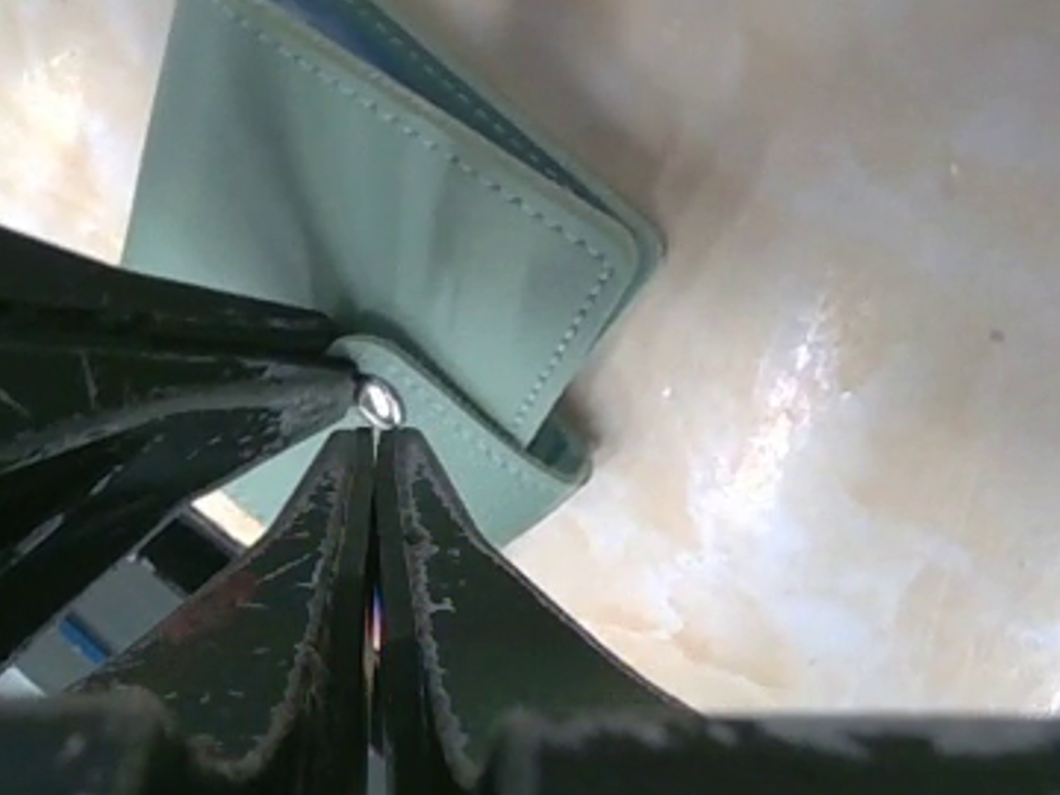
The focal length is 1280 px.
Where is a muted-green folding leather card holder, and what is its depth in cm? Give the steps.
Pixel: (354, 192)
Edge pixels: (165, 62), (577, 371)
Apparent span = √((577 − 165)² + (371 − 62)²) = 515 px
Real span ≈ 7.1 cm
Depth = focal length × real span ÷ apparent span = 1280 × 7.1 ÷ 515 = 17.6 cm
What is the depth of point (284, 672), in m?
0.080
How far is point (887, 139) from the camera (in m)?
0.135
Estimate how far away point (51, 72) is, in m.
0.233
